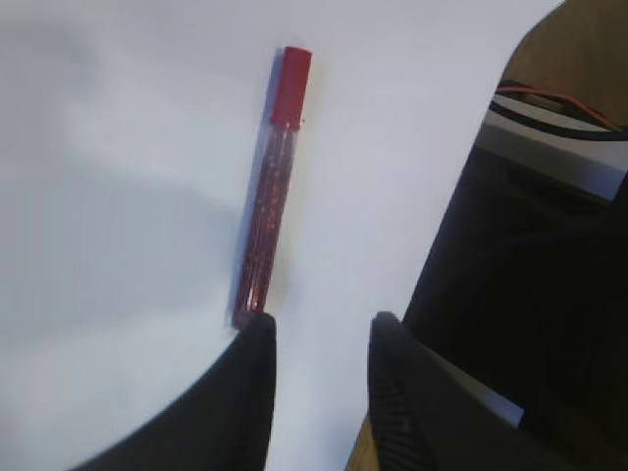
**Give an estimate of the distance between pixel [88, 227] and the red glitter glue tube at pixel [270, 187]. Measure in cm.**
~7.9 cm

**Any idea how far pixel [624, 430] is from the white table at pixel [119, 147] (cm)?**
~38.5 cm

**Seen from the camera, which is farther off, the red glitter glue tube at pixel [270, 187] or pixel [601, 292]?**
pixel [601, 292]

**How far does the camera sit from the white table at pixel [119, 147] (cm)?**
~20.2 cm

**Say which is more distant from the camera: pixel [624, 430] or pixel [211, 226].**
pixel [624, 430]

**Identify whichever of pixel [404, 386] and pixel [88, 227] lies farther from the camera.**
pixel [88, 227]

